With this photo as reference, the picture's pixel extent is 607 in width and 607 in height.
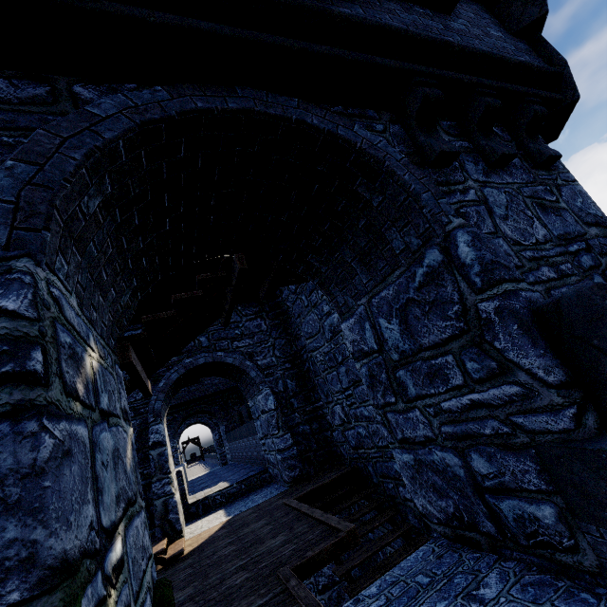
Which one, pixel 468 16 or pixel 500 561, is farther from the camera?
pixel 468 16

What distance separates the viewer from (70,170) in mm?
1713

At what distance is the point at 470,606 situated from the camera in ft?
7.79

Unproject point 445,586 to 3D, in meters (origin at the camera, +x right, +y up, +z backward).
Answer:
(1.26, -2.51, -2.69)

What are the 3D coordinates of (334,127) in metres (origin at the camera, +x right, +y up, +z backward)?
(0.28, 1.58, -2.73)

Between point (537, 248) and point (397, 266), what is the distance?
1432 millimetres

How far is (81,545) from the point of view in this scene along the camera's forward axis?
1.20 meters

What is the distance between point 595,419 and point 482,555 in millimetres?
1848

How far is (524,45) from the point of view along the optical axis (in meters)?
4.56

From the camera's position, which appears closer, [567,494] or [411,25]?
[567,494]

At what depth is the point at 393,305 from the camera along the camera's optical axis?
339 cm

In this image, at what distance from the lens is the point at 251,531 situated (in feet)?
20.0

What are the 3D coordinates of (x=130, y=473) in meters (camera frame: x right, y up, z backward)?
(-1.41, -1.39, -2.47)

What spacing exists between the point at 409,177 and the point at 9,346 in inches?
117

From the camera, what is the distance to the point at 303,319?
9352mm

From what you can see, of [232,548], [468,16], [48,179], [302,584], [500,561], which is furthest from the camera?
[232,548]

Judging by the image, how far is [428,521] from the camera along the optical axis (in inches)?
141

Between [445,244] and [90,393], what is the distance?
2.86m

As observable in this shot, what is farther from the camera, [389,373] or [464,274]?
[389,373]

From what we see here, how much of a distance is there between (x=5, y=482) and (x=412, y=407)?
10.9ft

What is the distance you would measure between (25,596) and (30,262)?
4.28 feet

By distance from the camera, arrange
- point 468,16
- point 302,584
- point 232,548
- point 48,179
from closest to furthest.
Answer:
point 48,179
point 302,584
point 468,16
point 232,548

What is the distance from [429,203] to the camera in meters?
2.72
